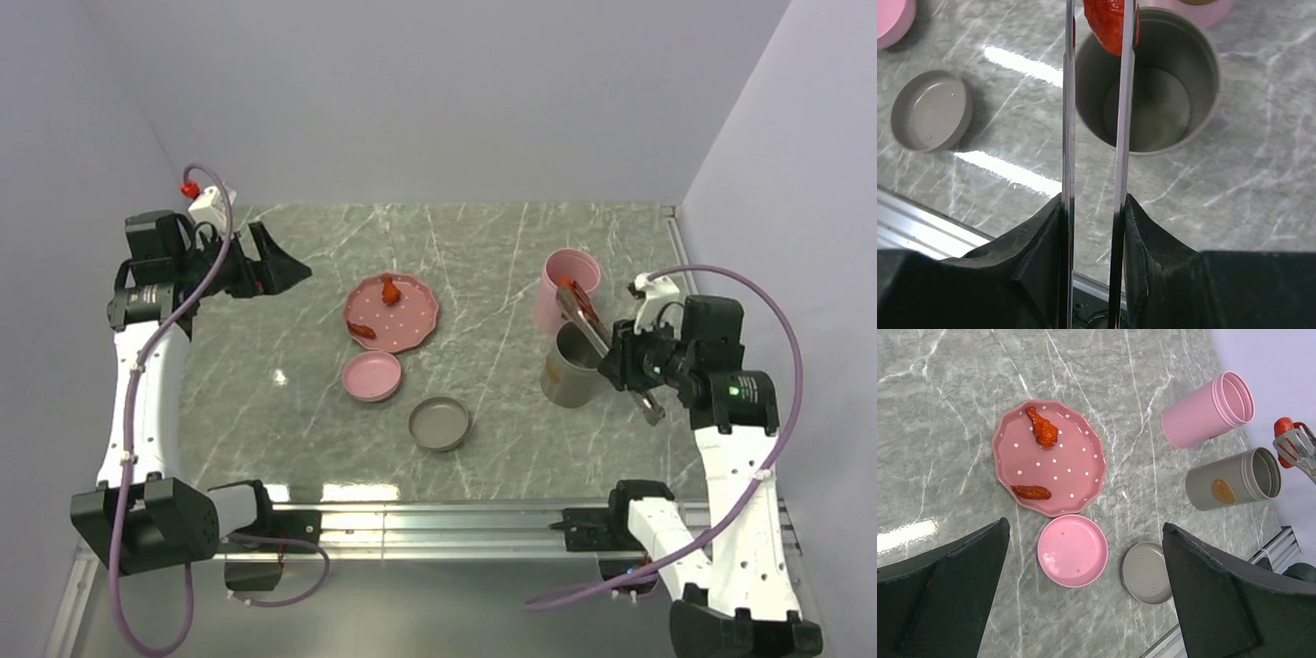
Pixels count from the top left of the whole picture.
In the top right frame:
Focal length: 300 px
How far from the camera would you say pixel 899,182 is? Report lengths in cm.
42.2
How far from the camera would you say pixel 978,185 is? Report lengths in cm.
40.0
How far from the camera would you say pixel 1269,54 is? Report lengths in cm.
32.9
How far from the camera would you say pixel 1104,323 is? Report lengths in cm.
34.2
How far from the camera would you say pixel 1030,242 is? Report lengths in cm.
8.5
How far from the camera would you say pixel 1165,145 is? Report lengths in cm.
34.4
